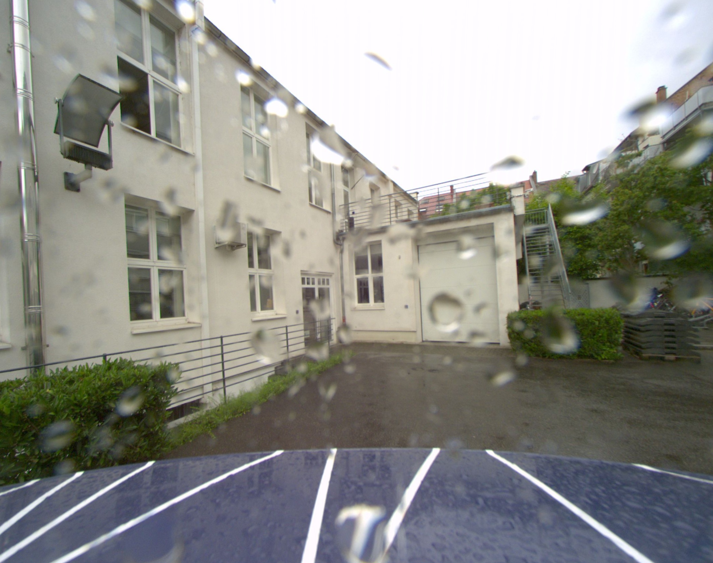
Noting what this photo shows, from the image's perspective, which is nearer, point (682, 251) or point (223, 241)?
point (223, 241)

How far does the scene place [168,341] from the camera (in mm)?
5482

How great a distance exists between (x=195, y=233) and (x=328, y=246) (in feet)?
17.3

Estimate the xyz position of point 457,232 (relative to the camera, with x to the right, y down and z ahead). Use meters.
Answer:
(3.07, -1.49, 9.72)

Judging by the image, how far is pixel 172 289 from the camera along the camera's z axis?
633 centimetres

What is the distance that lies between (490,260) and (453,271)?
3.73 feet

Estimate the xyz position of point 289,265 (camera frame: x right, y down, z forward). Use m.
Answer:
(-2.02, -0.47, 8.91)

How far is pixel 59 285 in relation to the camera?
163 inches

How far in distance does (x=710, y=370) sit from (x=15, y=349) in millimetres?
11388

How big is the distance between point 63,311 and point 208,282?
2490mm

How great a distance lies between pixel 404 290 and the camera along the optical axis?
1030 cm

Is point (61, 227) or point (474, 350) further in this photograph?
point (474, 350)

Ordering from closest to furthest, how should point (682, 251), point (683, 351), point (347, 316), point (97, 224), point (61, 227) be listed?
1. point (61, 227)
2. point (97, 224)
3. point (683, 351)
4. point (347, 316)
5. point (682, 251)

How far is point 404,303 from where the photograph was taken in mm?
10288

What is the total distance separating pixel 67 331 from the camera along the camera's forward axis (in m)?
4.14

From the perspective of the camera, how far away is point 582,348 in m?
6.48

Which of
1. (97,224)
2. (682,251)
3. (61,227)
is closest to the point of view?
(61,227)

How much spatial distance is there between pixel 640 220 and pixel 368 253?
11363 millimetres

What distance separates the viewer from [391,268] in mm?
10493

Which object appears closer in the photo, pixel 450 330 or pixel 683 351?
pixel 683 351

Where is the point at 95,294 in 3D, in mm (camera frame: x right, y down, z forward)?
(-4145, 202, 4521)

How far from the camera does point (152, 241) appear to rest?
5.77 m

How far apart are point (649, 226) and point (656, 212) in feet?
2.14
